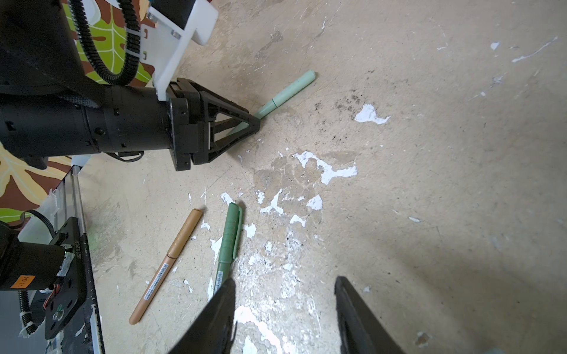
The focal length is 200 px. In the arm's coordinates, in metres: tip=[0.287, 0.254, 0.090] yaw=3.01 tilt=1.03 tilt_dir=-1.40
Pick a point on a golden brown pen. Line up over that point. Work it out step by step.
Golden brown pen: pixel (166, 266)
Spot straight below the gripper: (324, 290)
Error right in the image ≈ -0.184 m
Error up in the image ≈ 0.023 m
Image right, in the arm's axes = (cos(yaw), sin(yaw)) = (cos(3.01), sin(3.01)) = (-0.991, 0.131)
Image up, in the arm's axes = (-sin(yaw), cos(yaw)) = (-0.131, -0.991)
Move = error right × image right + error up × image up = -0.184 × (-0.991, 0.131) + 0.023 × (-0.131, -0.991) = (0.179, -0.047) m
Target = tip + move = (0.287, 0.254) + (0.179, -0.047) = (0.466, 0.207) m
Distance to move = √(0.179² + (-0.047)²) = 0.185 m
Lined up before the move (within 0.02 m)? 0.185 ≥ 0.02, so no
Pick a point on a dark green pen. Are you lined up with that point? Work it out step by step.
Dark green pen: pixel (228, 241)
Spot straight below the gripper: (324, 290)
Error right in the image ≈ -0.093 m
Error up in the image ≈ 0.041 m
Image right, in the arm's axes = (cos(yaw), sin(yaw)) = (cos(3.01), sin(3.01)) = (-0.991, 0.131)
Image up, in the arm's axes = (-sin(yaw), cos(yaw)) = (-0.131, -0.991)
Move = error right × image right + error up × image up = -0.093 × (-0.991, 0.131) + 0.041 × (-0.131, -0.991) = (0.087, -0.053) m
Target = tip + move = (0.287, 0.254) + (0.087, -0.053) = (0.374, 0.201) m
Distance to move = √(0.087² + (-0.053)²) = 0.102 m
Lined up (within 0.02 m)? 0.102 ≥ 0.02, so no
